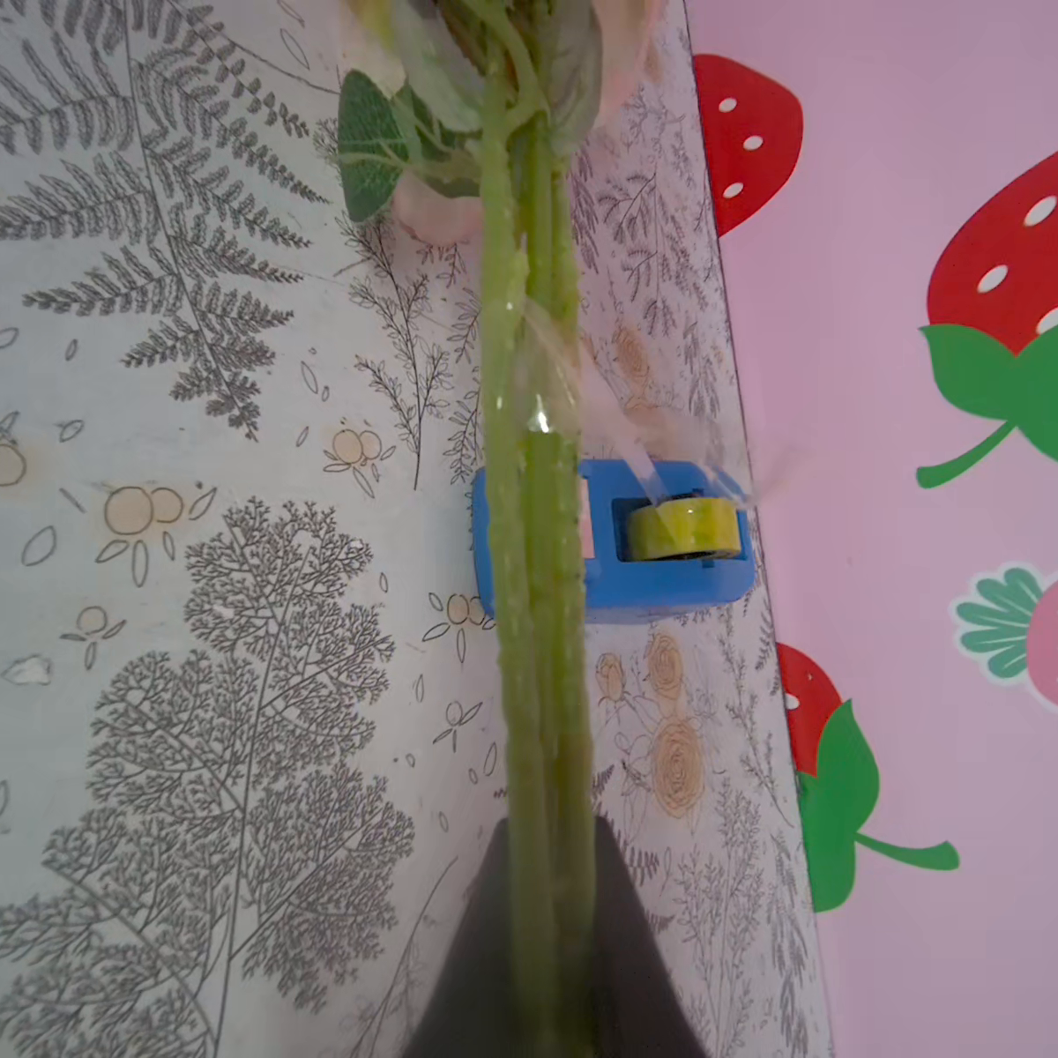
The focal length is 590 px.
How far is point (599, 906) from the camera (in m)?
0.073
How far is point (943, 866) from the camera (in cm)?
32.5
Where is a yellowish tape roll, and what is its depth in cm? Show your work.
Location: (689, 526)
Edges: (627, 530), (738, 526)
Size in the image = sqrt((738 - 627)**2 + (530 - 526)**2) = 111 px
Real size ~ 4.2 cm
Distance from the camera = focal length * real size / size in the image = 590 * 4.2 / 111 = 22.3 cm
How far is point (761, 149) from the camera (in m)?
0.443
